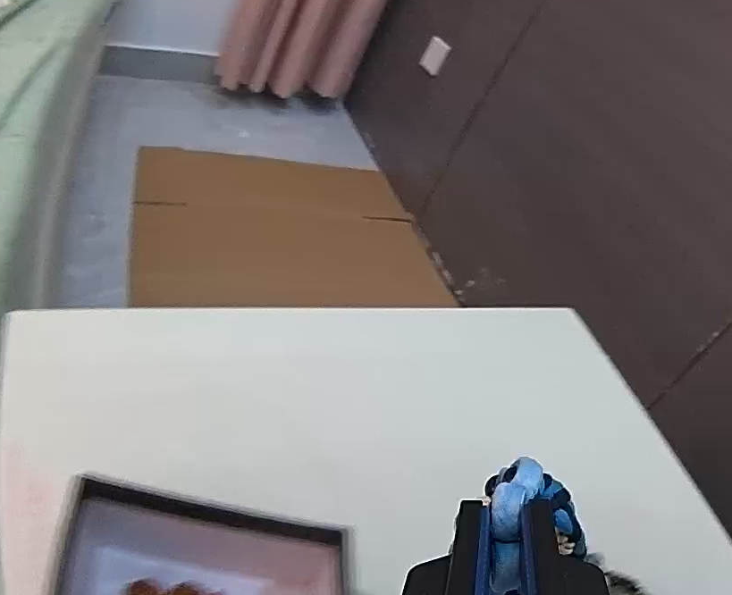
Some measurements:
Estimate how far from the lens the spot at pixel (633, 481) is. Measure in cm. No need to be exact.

33 cm

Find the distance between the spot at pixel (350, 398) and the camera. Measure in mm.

317 mm

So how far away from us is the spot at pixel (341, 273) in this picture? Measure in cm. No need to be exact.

115 cm

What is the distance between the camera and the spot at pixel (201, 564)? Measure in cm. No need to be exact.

21 cm

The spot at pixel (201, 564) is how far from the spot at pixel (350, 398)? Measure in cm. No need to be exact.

14 cm

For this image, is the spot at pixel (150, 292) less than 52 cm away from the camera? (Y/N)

N

